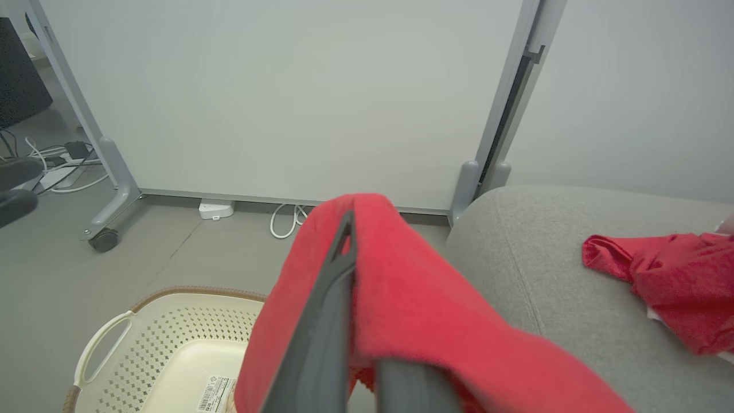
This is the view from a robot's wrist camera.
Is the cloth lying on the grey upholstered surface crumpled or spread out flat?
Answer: The cloth on the grey surface is crumpled.
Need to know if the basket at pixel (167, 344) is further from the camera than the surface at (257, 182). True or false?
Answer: false
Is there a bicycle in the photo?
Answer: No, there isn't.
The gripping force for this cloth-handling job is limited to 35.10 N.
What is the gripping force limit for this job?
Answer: The gripping force limit is 35.10 N.
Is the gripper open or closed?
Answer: The gripper is closed, pinching the red fabric.
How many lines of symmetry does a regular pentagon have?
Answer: A regular pentagon has five lines of symmetry.
